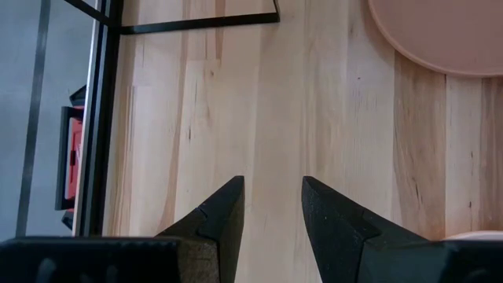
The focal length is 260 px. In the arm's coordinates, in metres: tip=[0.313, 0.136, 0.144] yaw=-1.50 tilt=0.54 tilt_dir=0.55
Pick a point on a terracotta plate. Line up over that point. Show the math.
Terracotta plate: pixel (444, 31)
Spot straight below the gripper: (305, 180)
Error right in the picture: about 0.133 m
Error up in the picture: about 0.138 m
Picture right, in the arm's axes = (cos(yaw), sin(yaw)) = (cos(-1.50), sin(-1.50)) = (0.071, -0.997)
Picture up, in the arm's axes = (-sin(yaw), cos(yaw)) = (0.997, 0.071)
Move = error right * picture right + error up * picture up = 0.133 * (0.071, -0.997) + 0.138 * (0.997, 0.071) = (0.147, -0.123) m
New position = tip + move = (0.313, 0.136) + (0.147, -0.123) = (0.460, 0.013) m
Length of the move = sqrt(0.147^2 + (-0.123)^2) = 0.192 m
Lined up before the move (within 0.02 m)? 0.192 >= 0.02, so no
